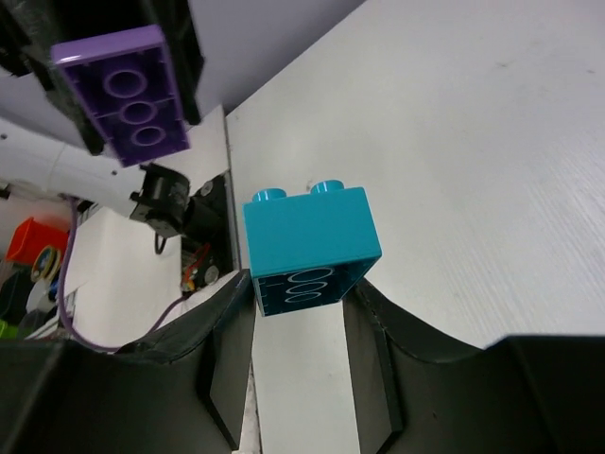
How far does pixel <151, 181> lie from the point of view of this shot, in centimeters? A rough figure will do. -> 51 cm
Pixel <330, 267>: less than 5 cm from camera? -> Nope
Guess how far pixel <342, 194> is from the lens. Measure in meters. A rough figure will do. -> 0.10 m
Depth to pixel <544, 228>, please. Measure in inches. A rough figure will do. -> 13 in
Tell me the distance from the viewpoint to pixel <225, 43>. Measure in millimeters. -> 660 mm
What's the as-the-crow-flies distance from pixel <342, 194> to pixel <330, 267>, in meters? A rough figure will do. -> 0.02 m
